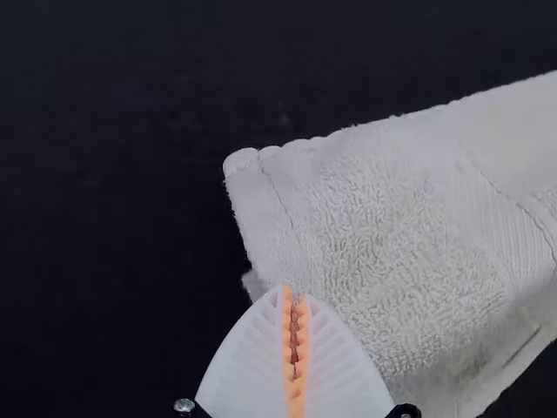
how far away is the spot at pixel (15, 182) from the camera in this shot
Reply in plain English.

The spot at pixel (15, 182) sits 17.6 cm from the camera.

So how far away from us is the spot at pixel (45, 51) in this picture? Reply in plain English.

Measured from the camera, the spot at pixel (45, 51) is 19.8 cm away.

Find the depth of the spot at pixel (214, 202). Reply in plain English.

The camera is separated from the spot at pixel (214, 202) by 17.8 cm.

